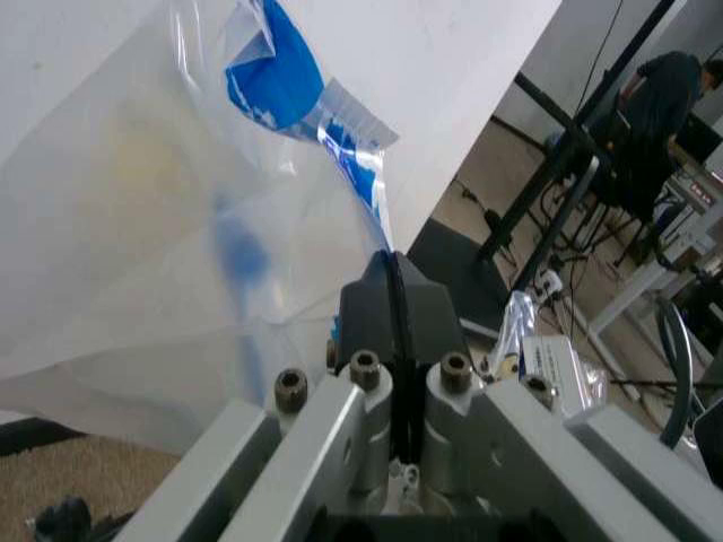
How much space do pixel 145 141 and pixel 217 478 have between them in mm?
352

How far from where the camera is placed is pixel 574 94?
3.071 m

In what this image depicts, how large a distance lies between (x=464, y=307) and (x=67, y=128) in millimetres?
1131

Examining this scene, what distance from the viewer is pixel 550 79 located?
2.841 m

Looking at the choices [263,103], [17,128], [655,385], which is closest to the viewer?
[263,103]

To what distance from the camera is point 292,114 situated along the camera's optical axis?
0.548 feet

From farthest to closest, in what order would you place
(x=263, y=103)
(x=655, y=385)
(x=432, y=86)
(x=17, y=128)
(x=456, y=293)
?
(x=655, y=385)
(x=456, y=293)
(x=432, y=86)
(x=17, y=128)
(x=263, y=103)

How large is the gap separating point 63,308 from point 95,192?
129 millimetres

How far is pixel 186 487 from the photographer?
63mm

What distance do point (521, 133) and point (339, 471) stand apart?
3450 millimetres

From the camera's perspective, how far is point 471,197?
2.142m

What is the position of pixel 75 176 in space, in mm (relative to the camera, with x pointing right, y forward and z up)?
(-260, 331, 68)

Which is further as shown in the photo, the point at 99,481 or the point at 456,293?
the point at 456,293

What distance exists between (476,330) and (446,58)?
0.848 meters

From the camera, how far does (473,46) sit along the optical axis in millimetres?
502

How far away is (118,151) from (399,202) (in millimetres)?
416

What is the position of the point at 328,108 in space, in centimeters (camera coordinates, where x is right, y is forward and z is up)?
(-1.3, 15.6, 5.3)

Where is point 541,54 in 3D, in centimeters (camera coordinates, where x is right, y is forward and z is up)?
(132.8, 264.9, 121.0)

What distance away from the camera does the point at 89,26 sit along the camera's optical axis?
27.4 centimetres

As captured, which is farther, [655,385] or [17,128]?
[655,385]

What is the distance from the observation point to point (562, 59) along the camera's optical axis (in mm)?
2756

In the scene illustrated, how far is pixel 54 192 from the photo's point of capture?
1.082ft

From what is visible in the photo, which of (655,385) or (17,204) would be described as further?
(655,385)
